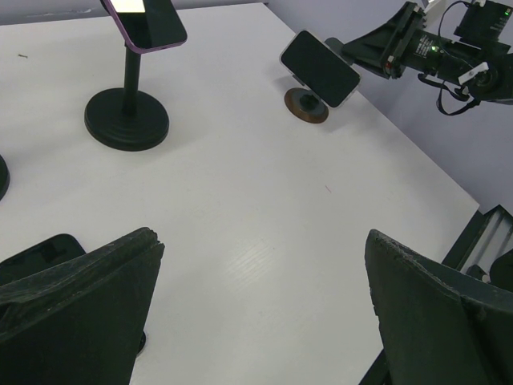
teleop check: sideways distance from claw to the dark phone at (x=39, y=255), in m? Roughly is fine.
Left: 0.23 m

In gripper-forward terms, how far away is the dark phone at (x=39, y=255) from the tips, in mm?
88 mm

